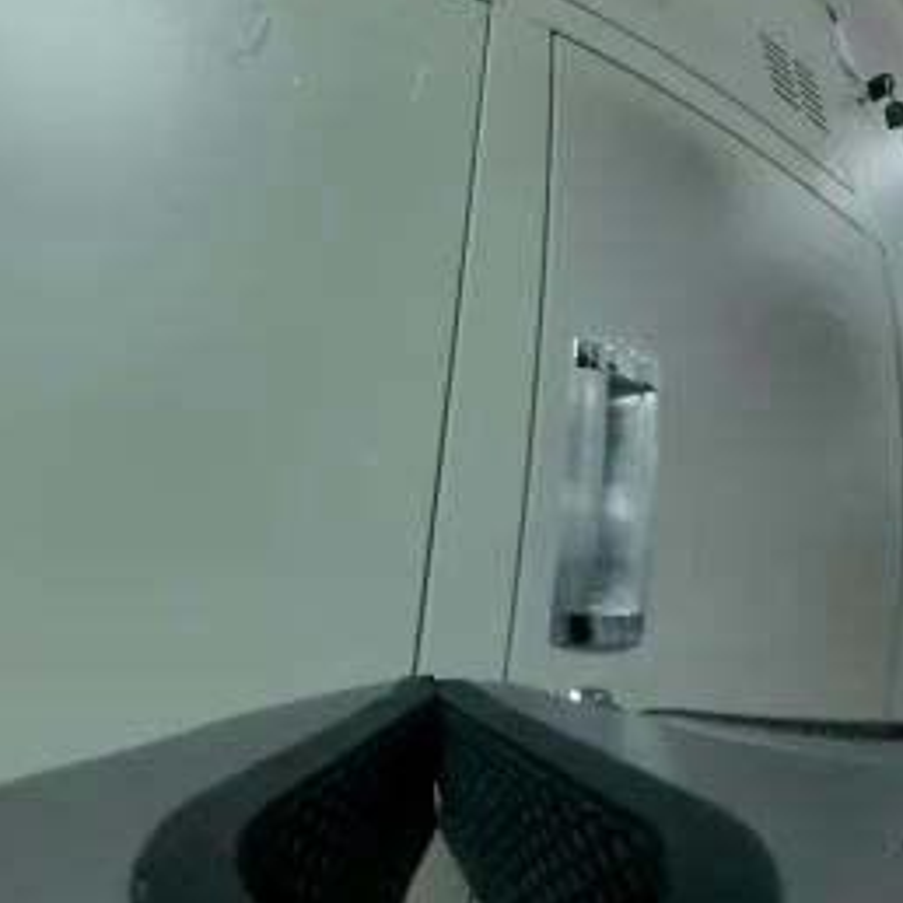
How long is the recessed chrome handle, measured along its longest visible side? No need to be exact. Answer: 0.11 metres
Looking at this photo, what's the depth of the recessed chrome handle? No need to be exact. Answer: 0.18 metres
